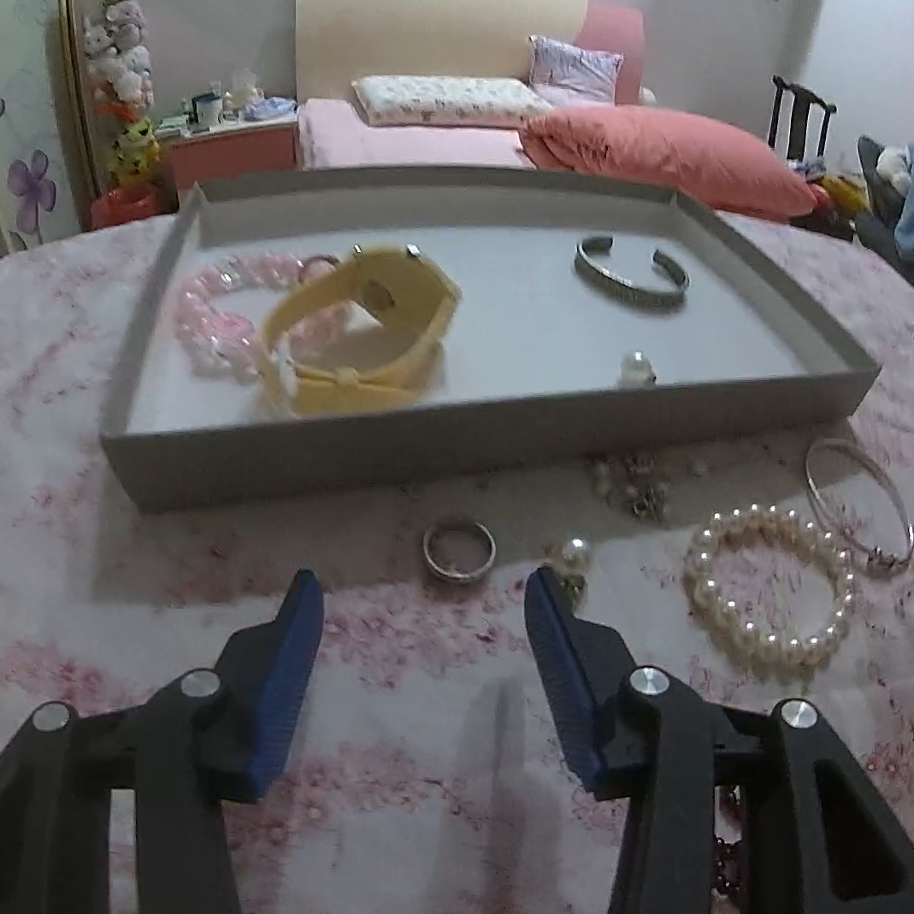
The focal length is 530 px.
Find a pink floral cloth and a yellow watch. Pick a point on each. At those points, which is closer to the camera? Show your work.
Pink floral cloth: at (415, 863), depth ≈ 9.3 cm
Yellow watch: at (401, 289), depth ≈ 19.5 cm
Comparison: 9.3 < 19.5
Answer: pink floral cloth
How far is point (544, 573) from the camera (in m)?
0.113
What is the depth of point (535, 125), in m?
1.230
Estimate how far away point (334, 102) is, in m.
1.628
